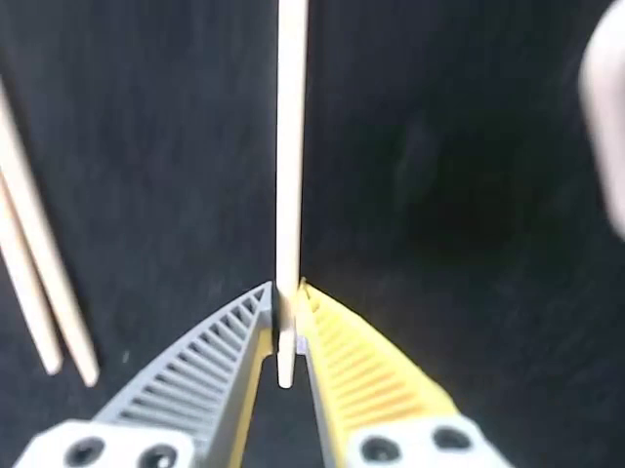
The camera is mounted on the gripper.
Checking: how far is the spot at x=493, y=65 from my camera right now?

12.7cm.

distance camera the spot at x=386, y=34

12.3cm.

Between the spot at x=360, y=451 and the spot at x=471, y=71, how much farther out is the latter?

5.2cm.

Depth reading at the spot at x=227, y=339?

11.1cm.

